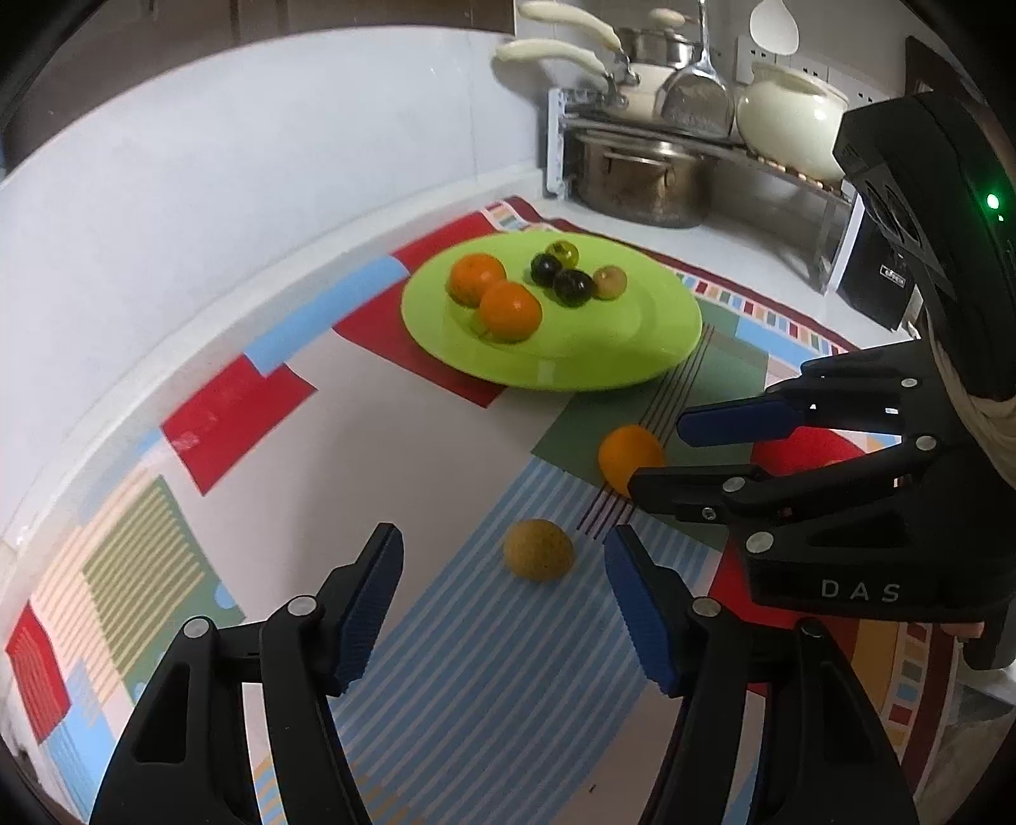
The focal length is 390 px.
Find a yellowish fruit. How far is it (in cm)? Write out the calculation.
Position in the image: (538, 548)
Endpoints: (503, 550), (573, 550)
Size in pixels = 573 - 503 = 70 px
Real size: about 2.8 cm
Distance from the camera = focal length * real size / size in pixels = 390 * 2.8 / 70 = 15.6 cm
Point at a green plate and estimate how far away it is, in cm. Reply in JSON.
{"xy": [601, 344], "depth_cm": 24.9}
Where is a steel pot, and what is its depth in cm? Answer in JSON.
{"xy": [633, 179], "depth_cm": 37.6}
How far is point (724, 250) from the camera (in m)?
0.385
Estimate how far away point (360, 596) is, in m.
0.080
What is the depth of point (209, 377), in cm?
22.6
